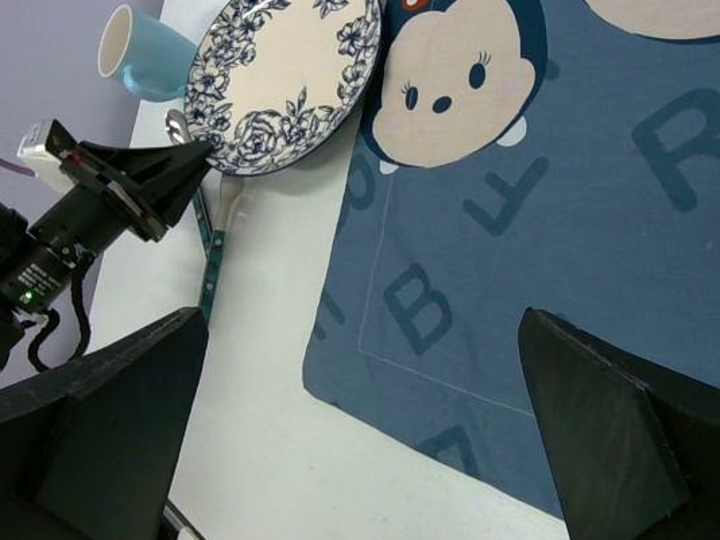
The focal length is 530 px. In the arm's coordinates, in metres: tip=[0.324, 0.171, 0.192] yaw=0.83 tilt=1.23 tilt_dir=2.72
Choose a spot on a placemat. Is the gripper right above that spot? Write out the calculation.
Placemat: pixel (581, 189)
Going straight down, the gripper lands at: (596, 344)
Gap right in the image ≈ 0.003 m
Gap up in the image ≈ 0.087 m
Image right, in the arm's axes = (cos(yaw), sin(yaw)) = (cos(0.83), sin(0.83)) = (0.675, 0.738)
Image up, in the arm's axes = (-sin(yaw), cos(yaw)) = (-0.738, 0.675)
Move = gap right × image right + gap up × image up = 0.003 × (0.675, 0.738) + 0.087 × (-0.738, 0.675) = (-0.062, 0.061) m
Target = tip + move = (0.324, 0.171) + (-0.062, 0.061) = (0.262, 0.232) m
Distance to move = √((-0.062)² + 0.061²) = 0.087 m
Lined up (within 0.02 m)? 0.087 ≥ 0.02, so no
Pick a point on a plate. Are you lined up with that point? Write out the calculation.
Plate: pixel (287, 62)
Going straight down, the gripper lands at: (596, 344)
Gap right in the image ≈ -0.253 m
Gap up in the image ≈ 0.278 m
Image right, in the arm's axes = (cos(yaw), sin(yaw)) = (cos(0.83), sin(0.83)) = (0.675, 0.738)
Image up, in the arm's axes = (-sin(yaw), cos(yaw)) = (-0.738, 0.675)
Move = gap right × image right + gap up × image up = -0.253 × (0.675, 0.738) + 0.278 × (-0.738, 0.675) = (-0.376, 0.001) m
Target = tip + move = (0.324, 0.171) + (-0.376, 0.001) = (-0.052, 0.172) m
Distance to move = √((-0.376)² + 0.001²) = 0.376 m
Lined up (within 0.02 m)? 0.376 ≥ 0.02, so no
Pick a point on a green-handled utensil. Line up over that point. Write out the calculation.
Green-handled utensil: pixel (212, 258)
Going straight down, the gripper lands at: (596, 344)
Gap right in the image ≈ -0.374 m
Gap up in the image ≈ 0.105 m
Image right, in the arm's axes = (cos(yaw), sin(yaw)) = (cos(0.83), sin(0.83)) = (0.675, 0.738)
Image up, in the arm's axes = (-sin(yaw), cos(yaw)) = (-0.738, 0.675)
Move = gap right × image right + gap up × image up = -0.374 × (0.675, 0.738) + 0.105 × (-0.738, 0.675) = (-0.330, -0.205) m
Target = tip + move = (0.324, 0.171) + (-0.330, -0.205) = (-0.006, -0.034) m
Distance to move = √((-0.330)² + (-0.205)²) = 0.388 m
Lined up to begin with (within 0.02 m)? 0.388 ≥ 0.02, so no
